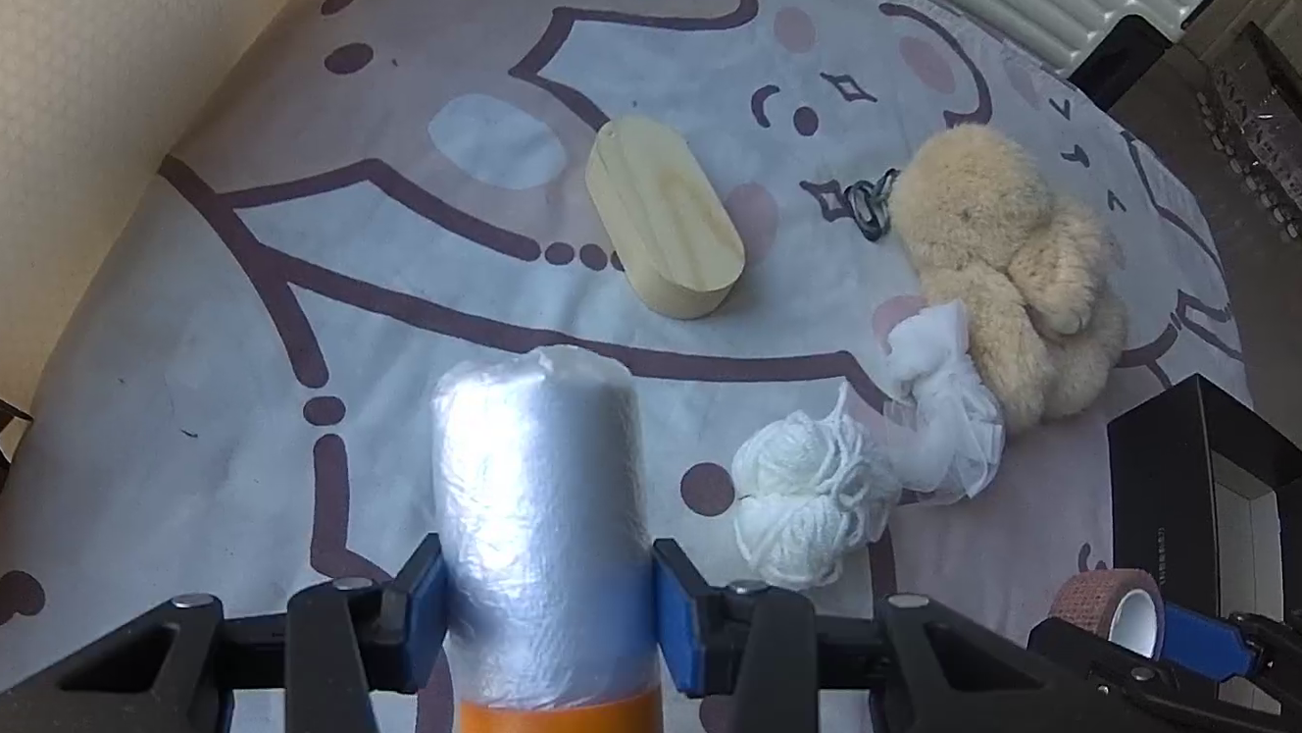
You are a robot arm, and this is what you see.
[request] I'd like the distance from the camera to the bear-print cloth. Use mm. No need to be exact.
[reply] 296 millimetres.
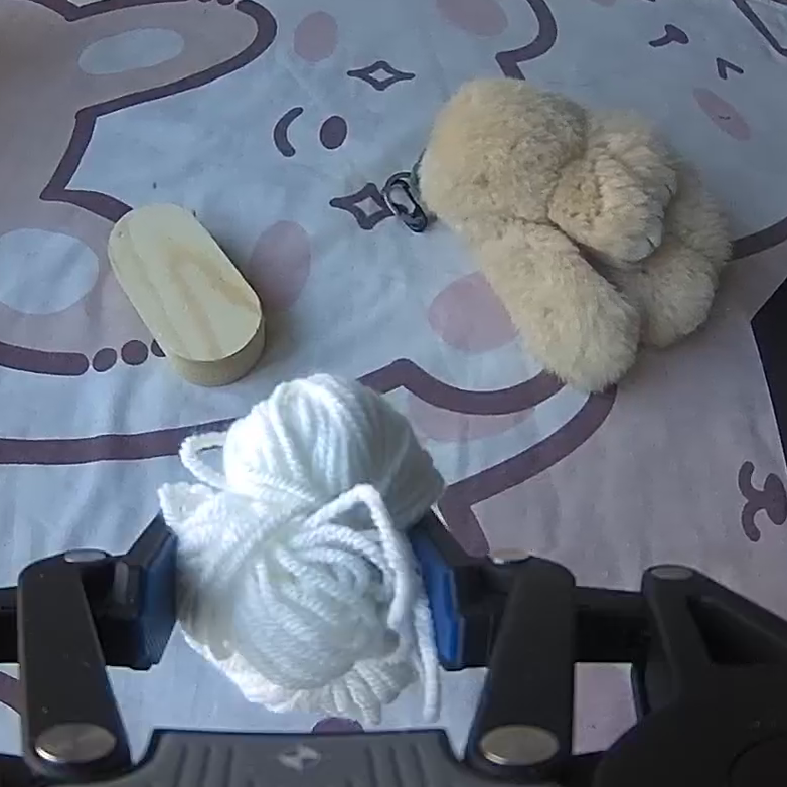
[request] I'd like the distance from the camera to the plush toy. Use mm. No need to be exact.
[reply] 293 millimetres.
